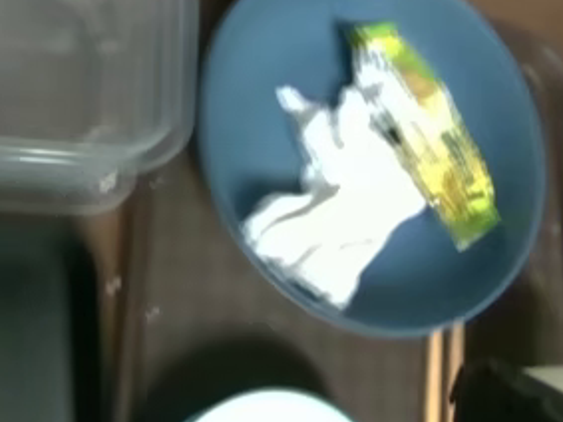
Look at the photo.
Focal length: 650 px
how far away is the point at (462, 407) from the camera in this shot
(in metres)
Looking through the camera, the point at (462, 407) is about 0.102 m away.
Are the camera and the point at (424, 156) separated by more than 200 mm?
yes
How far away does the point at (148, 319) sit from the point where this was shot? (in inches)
The camera sees the point at (148, 319) at a depth of 12.7 in.
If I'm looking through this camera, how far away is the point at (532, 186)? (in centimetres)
Along the camera's viewing axis, the point at (532, 186) is 38.4 cm out.
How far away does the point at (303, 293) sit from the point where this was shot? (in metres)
The point at (303, 293) has a depth from the camera of 0.331 m.
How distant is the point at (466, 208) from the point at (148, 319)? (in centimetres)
A string stretched from the point at (148, 319) to the point at (466, 208) would measure 18.0 cm.
